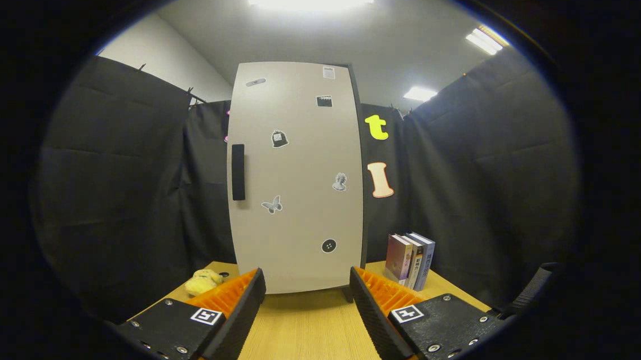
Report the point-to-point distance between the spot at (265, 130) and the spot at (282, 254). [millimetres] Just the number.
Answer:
347
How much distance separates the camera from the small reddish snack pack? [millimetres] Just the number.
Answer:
Not visible
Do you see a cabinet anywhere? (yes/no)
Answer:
Yes
